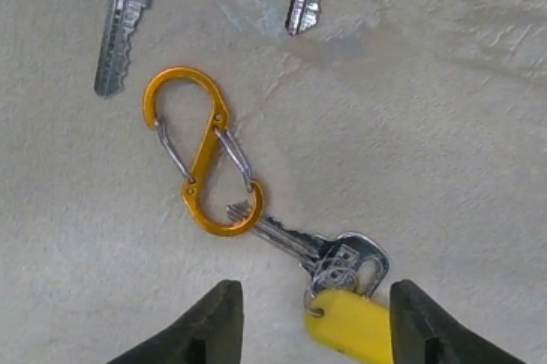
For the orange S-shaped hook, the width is 0.8 in.
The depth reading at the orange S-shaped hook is 6.6 in.
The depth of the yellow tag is 7.5 in.
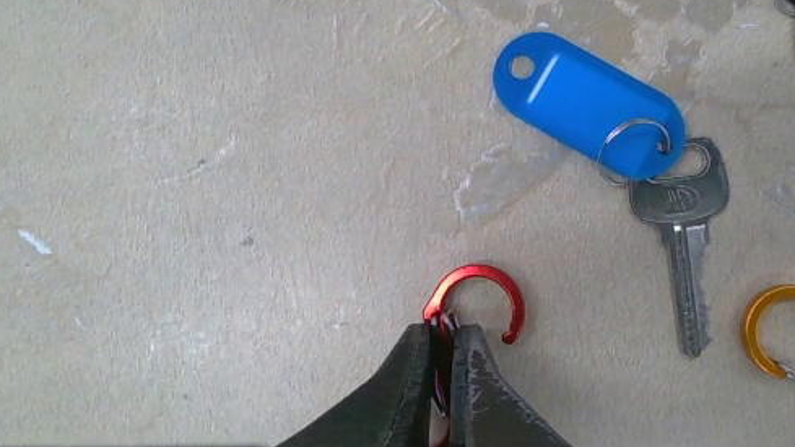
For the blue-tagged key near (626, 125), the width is 0.9 in.
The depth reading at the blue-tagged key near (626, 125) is 5.6 in.
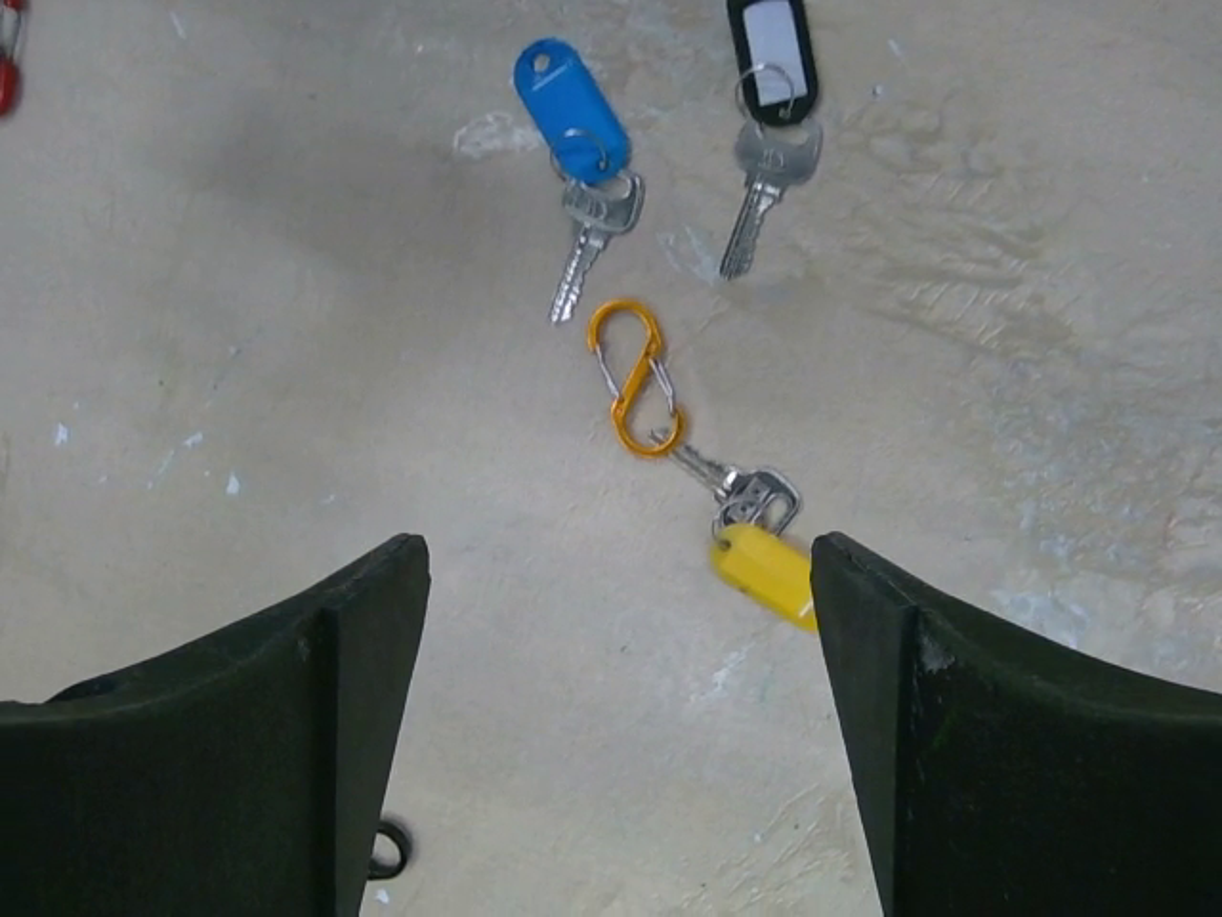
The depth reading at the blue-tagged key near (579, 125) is 9.1 in.
